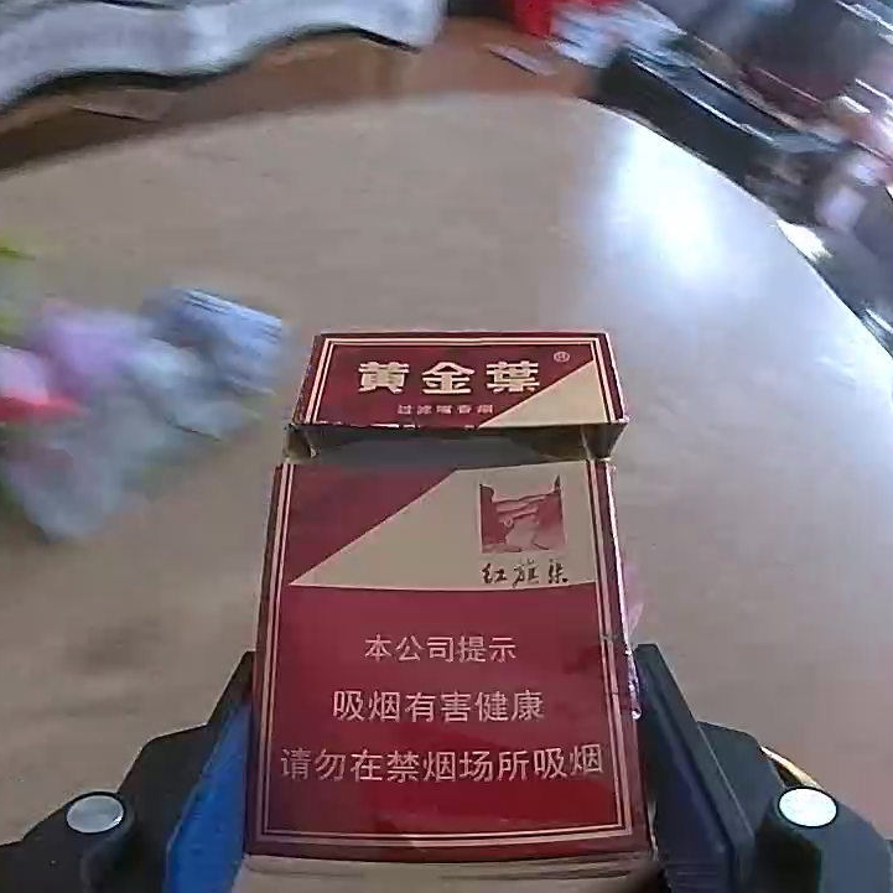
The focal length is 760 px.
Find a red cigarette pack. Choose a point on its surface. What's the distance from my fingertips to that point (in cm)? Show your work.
Where the fingertips would meet: at (442, 675), depth ≈ 13.1 cm
Red cigarette pack: at (441, 614), depth ≈ 10.8 cm
Ahead = object depth - fingertip depth = 10.8 - 13.1 = -2.3 cm
Right of the fingertips ≈ 0.0 cm
Down from the fingertips ≈ -1.5 cm
Straight-line distance = sqrt(ahead^2 + right^2 + down^2) = sqrt((-2.3)^2 + 0.0^2 + (-1.5)^2) = 2.7 cm
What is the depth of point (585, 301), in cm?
43.9
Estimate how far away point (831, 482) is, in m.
0.378
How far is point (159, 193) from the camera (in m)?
0.447
